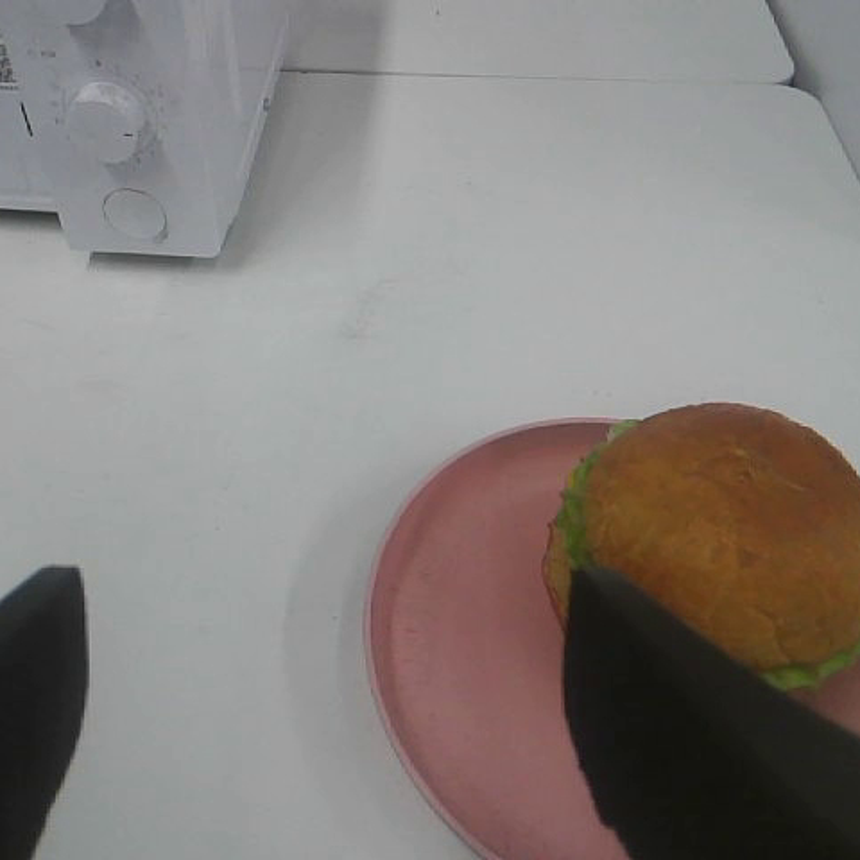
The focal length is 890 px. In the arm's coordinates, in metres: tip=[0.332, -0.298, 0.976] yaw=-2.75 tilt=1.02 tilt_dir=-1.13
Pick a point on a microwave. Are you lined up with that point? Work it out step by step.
Microwave: at (110, 115)
Going straight down, the gripper lands: below the image
Error right in the image: about -0.113 m
Error up in the image: about 0.334 m
Image right, in the arm's axes = (cos(yaw), sin(yaw)) = (cos(-2.75), sin(-2.75)) = (-0.924, -0.382)
Image up, in the arm's axes = (-sin(yaw), cos(yaw)) = (0.382, -0.924)
Move = error right * image right + error up * image up = -0.113 * (-0.924, -0.382) + 0.334 * (0.382, -0.924) = (0.232, -0.265) m
Target = tip + move = (0.332, -0.298) + (0.232, -0.265) = (0.564, -0.563) m
Length of the move = sqrt(0.232^2 + (-0.265)^2) = 0.352 m
Lined up (within 0.02 m)? 0.352 >= 0.02, so no
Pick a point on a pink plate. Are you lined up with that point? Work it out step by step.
Pink plate: at (464, 636)
Going straight down, the gripper lands: below the image
Error right in the image: about 0.043 m
Error up in the image: about 0.097 m
Image right, in the arm's axes = (cos(yaw), sin(yaw)) = (cos(-2.75), sin(-2.75)) = (-0.924, -0.382)
Image up, in the arm's axes = (-sin(yaw), cos(yaw)) = (0.382, -0.924)
Move = error right * image right + error up * image up = 0.043 * (-0.924, -0.382) + 0.097 * (0.382, -0.924) = (-0.003, -0.106) m
Target = tip + move = (0.332, -0.298) + (-0.003, -0.106) = (0.329, -0.404) m
Length of the move = sqrt((-0.003)^2 + (-0.106)^2) = 0.106 m
Lined up (within 0.02 m)? 0.106 >= 0.02, so no
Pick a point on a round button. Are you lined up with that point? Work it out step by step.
Round button: at (135, 214)
Going straight down, the gripper lands: below the image
Error right in the image: about -0.120 m
Error up in the image: about 0.347 m
Image right, in the arm's axes = (cos(yaw), sin(yaw)) = (cos(-2.75), sin(-2.75)) = (-0.924, -0.382)
Image up, in the arm's axes = (-sin(yaw), cos(yaw)) = (0.382, -0.924)
Move = error right * image right + error up * image up = -0.120 * (-0.924, -0.382) + 0.347 * (0.382, -0.924) = (0.243, -0.275) m
Target = tip + move = (0.332, -0.298) + (0.243, -0.275) = (0.575, -0.573) m
Length of the move = sqrt(0.243^2 + (-0.275)^2) = 0.367 m
Lined up (within 0.02 m)? 0.367 >= 0.02, so no
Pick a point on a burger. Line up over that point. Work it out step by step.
Burger: at (719, 506)
Going straight down, the gripper lands: below the image
Error right in the image: about 0.125 m
Error up in the image: about 0.107 m
Image right, in the arm's axes = (cos(yaw), sin(yaw)) = (cos(-2.75), sin(-2.75)) = (-0.924, -0.382)
Image up, in the arm's axes = (-sin(yaw), cos(yaw)) = (0.382, -0.924)
Move = error right * image right + error up * image up = 0.125 * (-0.924, -0.382) + 0.107 * (0.382, -0.924) = (-0.075, -0.147) m
Target = tip + move = (0.332, -0.298) + (-0.075, -0.147) = (0.257, -0.445) m
Length of the move = sqrt((-0.075)^2 + (-0.147)^2) = 0.165 m
Already lined up (within 0.02 m)? 0.165 >= 0.02, so no
